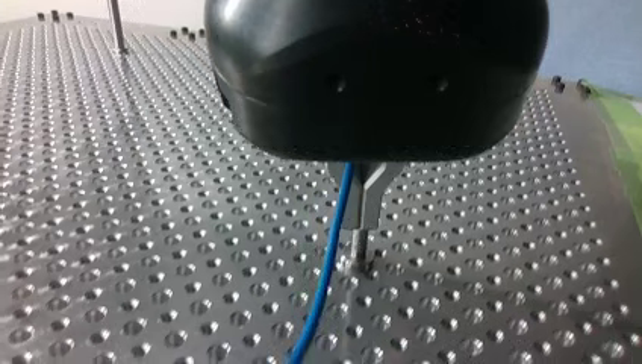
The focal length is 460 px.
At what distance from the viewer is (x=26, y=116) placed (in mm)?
387

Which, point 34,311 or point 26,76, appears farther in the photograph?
point 26,76

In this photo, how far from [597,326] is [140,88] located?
0.44 metres

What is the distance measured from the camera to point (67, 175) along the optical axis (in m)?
0.31

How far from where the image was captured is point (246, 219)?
27.4 cm

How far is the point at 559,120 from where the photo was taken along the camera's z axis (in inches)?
17.91

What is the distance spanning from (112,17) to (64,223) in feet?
1.28

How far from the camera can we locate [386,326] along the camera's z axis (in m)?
0.20

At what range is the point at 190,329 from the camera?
0.20 meters

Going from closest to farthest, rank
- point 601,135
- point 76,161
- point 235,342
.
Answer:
point 235,342, point 76,161, point 601,135

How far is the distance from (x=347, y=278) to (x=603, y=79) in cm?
59.8

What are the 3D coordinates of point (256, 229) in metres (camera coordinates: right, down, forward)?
(-0.040, 0.019, 0.265)

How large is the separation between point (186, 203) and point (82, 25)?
558mm

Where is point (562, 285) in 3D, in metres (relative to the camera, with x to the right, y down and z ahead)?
(0.121, 0.046, 0.237)

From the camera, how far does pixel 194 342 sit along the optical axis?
0.632ft

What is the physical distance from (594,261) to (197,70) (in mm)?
441

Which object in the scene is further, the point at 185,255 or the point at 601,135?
the point at 601,135

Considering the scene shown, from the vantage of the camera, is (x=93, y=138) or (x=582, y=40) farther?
(x=582, y=40)

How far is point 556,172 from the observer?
35.4 cm

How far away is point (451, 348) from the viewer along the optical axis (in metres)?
0.20

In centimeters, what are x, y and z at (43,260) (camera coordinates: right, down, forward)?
(-14.2, 3.2, 23.2)

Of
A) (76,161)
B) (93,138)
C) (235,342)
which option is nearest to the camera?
(235,342)

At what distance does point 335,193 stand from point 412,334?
125 mm
